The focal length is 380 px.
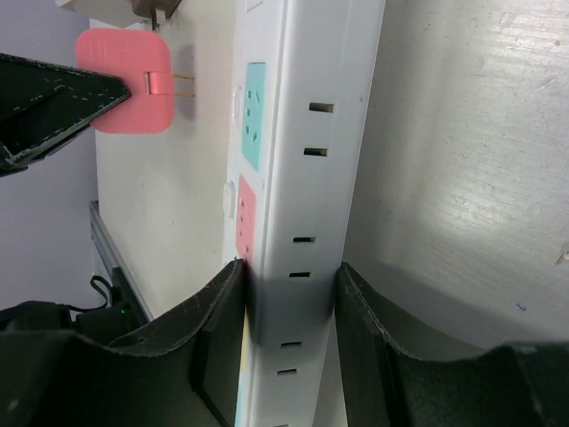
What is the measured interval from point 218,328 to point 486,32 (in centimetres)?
10.9

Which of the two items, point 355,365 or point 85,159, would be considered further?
point 85,159

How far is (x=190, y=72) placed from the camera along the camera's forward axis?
27.8cm

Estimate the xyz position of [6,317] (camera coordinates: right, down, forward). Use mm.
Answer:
(-296, 111, 403)

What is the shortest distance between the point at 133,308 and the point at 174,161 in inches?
9.41

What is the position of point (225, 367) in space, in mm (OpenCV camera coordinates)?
(-15, 39, 96)

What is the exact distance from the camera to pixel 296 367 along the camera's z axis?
140 mm

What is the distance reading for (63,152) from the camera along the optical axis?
0.625 m

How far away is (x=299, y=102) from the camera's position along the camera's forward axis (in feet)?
0.355

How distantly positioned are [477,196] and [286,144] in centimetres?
6.0

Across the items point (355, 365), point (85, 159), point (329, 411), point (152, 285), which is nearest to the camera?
point (355, 365)

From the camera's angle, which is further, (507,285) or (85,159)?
(85,159)

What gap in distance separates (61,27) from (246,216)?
23.32 inches

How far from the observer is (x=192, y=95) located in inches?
10.84

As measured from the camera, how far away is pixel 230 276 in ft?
0.405

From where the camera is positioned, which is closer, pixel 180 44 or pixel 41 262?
pixel 180 44

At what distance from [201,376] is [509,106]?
0.105 m

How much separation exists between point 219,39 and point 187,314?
0.644ft

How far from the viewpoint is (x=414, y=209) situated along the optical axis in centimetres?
13.3

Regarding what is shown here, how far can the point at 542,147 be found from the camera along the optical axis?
0.098 m

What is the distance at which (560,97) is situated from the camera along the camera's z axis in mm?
94

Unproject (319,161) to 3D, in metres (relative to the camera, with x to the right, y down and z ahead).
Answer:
(0.011, -0.016, 0.115)

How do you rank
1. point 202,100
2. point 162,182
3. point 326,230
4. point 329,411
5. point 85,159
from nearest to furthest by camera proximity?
point 326,230 → point 329,411 → point 202,100 → point 162,182 → point 85,159
